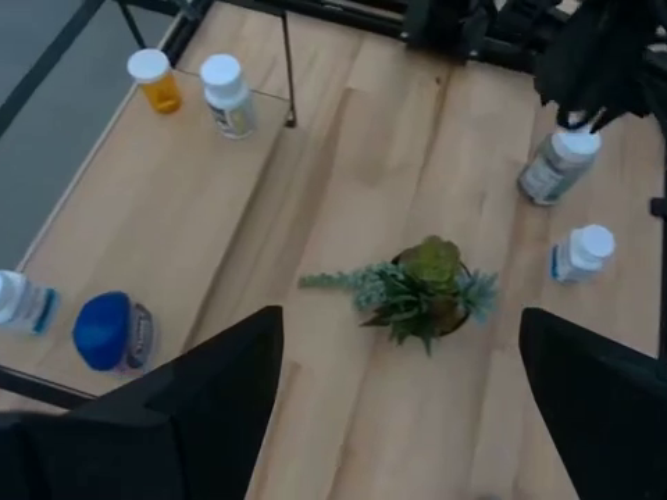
[request] Along the viewing direction, how far away is the white-capped bottle at (6, 300)?
[reply] about 397 millimeters
[request] Where does the white-capped bottle at (6, 300) sit, left or right, with respect to the gripper?
[reply] left
